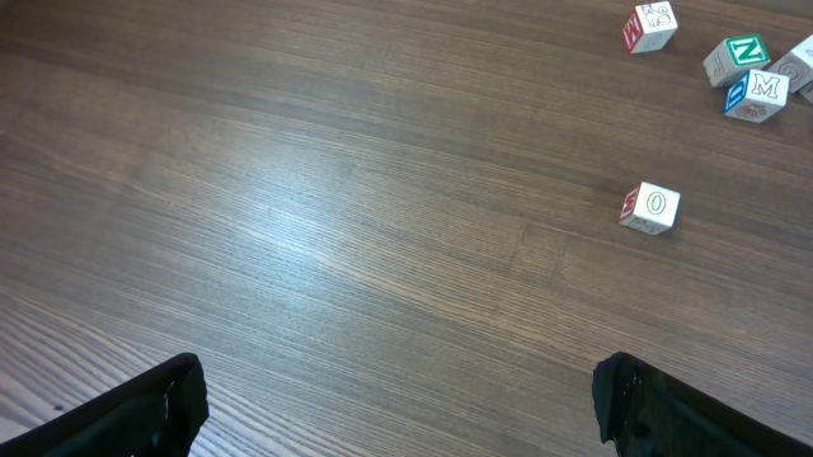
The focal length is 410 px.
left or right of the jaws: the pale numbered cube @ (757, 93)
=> Right
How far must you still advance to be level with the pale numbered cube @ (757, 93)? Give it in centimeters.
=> Roughly 30.0 centimeters
